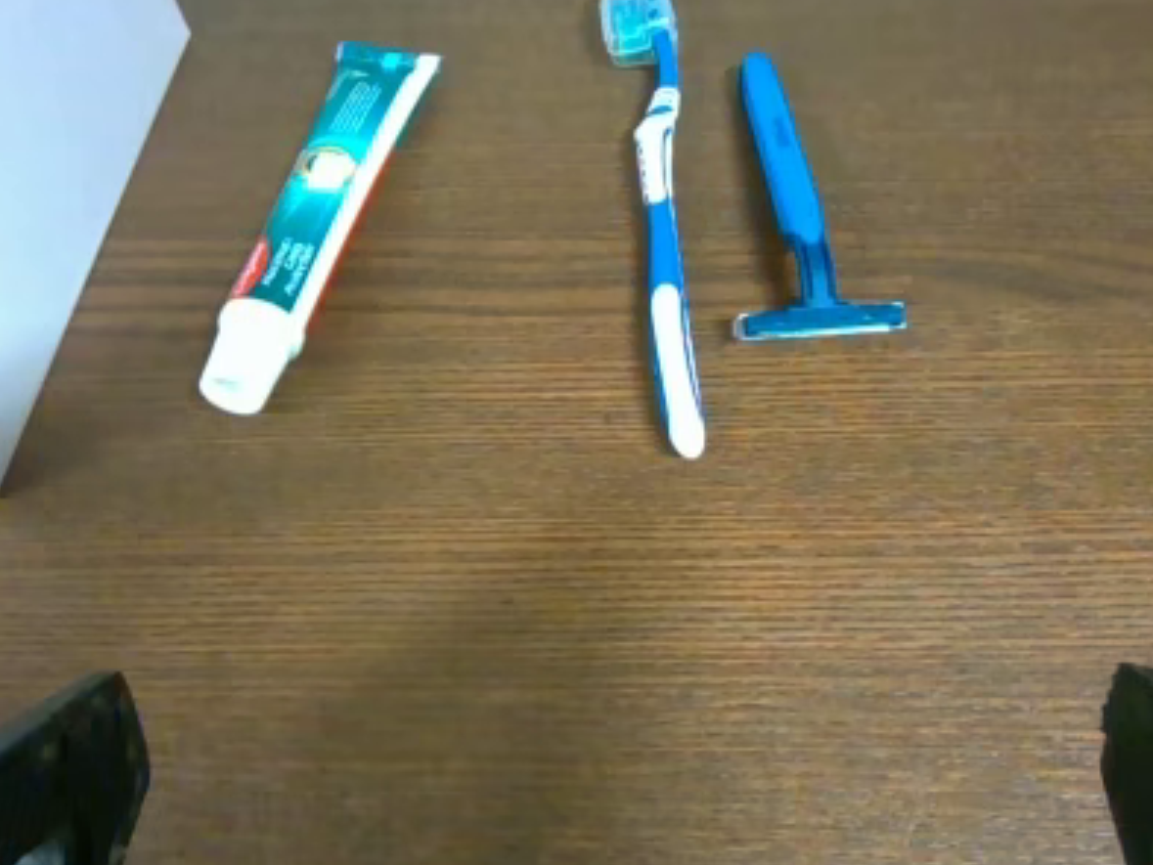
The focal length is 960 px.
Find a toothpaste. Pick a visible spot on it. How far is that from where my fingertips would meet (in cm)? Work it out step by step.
Where the fingertips would meet: pixel (596, 727), depth: about 9.5 cm
Toothpaste: pixel (382, 74), depth: about 31.0 cm
Forward = object depth - fingertip depth = 31.0 - 9.5 = 21.5 cm
Right of the fingertips: about -7.0 cm
Down from the fingertips: about -13.4 cm
Straight-line distance = sqrt(forward^2 + right^2 + down^2) = sqrt(21.5^2 + (-7.0)^2 + (-13.4)^2) = 26.3 cm
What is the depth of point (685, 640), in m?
0.209
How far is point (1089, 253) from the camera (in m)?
0.269
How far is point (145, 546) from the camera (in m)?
0.227
